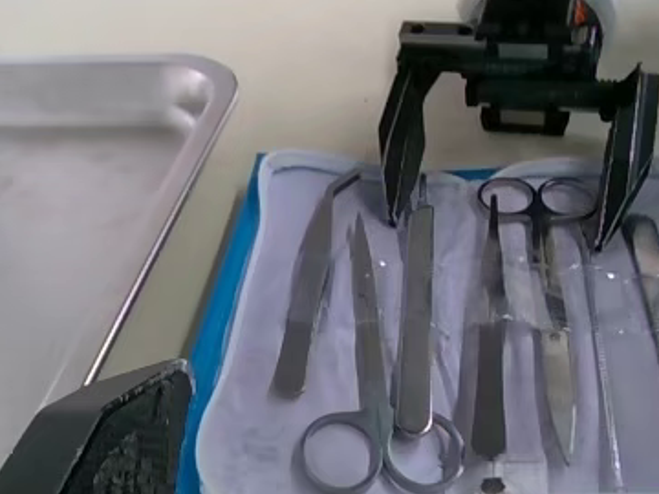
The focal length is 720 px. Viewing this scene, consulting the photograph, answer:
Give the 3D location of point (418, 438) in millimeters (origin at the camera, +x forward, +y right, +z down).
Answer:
(197, 25, 53)

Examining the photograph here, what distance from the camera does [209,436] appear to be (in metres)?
0.21

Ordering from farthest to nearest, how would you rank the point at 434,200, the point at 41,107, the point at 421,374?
the point at 41,107
the point at 434,200
the point at 421,374

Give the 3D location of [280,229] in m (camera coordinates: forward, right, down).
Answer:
(0.278, -0.018, -0.006)

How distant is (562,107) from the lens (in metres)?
0.29

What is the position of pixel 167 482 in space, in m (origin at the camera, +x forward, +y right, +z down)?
(0.088, -0.020, 0.029)

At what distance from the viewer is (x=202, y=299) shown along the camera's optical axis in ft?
0.87

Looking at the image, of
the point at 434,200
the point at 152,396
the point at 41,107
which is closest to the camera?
the point at 152,396

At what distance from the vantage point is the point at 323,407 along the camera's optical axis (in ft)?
0.69

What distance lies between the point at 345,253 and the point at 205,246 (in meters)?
0.06

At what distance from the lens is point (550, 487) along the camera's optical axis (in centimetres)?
18.3

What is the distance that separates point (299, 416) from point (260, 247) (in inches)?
3.11

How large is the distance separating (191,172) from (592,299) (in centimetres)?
16.9

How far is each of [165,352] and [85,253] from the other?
0.244 feet

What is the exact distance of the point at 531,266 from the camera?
0.25 meters

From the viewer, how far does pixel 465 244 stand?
0.846 feet

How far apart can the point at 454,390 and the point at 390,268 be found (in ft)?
0.19

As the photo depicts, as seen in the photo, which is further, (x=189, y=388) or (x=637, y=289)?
(x=637, y=289)

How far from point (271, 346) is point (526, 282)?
8.7 cm

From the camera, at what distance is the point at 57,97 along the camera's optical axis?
0.38 metres

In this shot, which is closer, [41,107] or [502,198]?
[502,198]

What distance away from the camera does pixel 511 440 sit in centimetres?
19.5
